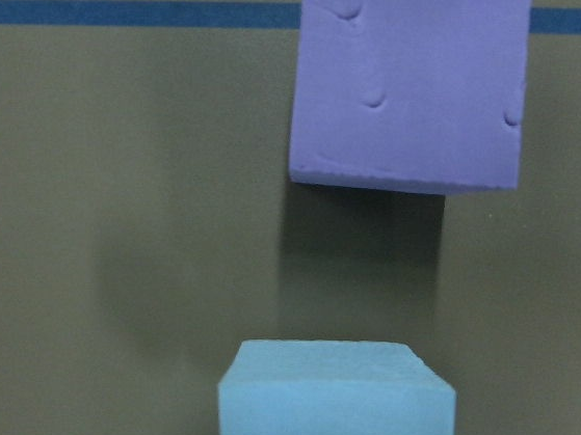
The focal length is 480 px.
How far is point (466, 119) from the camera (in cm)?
12.7
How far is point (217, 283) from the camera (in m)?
0.19
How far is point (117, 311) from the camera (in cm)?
19.0
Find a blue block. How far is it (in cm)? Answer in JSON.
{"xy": [335, 400], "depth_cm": 11.7}
